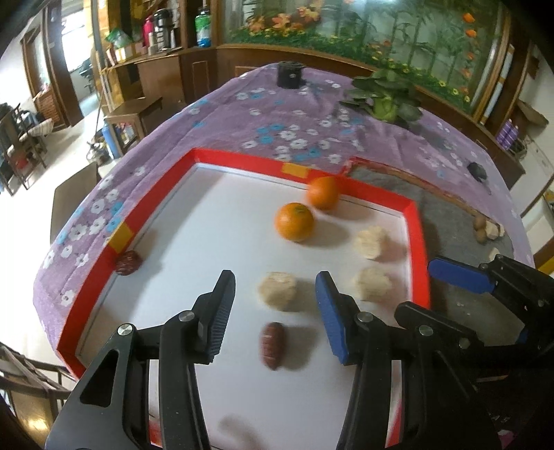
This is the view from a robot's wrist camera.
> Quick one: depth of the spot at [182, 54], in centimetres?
Roughly 93.0 cm.
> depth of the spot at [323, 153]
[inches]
I'd say 11.0 in.
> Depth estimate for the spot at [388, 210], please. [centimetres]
Somewhere near 21.3 cm.
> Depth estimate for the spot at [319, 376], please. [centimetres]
I'd estimate 11.9 cm.
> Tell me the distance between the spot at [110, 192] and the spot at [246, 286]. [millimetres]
My estimate is 212 mm.
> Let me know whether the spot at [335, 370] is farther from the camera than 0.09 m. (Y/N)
Y
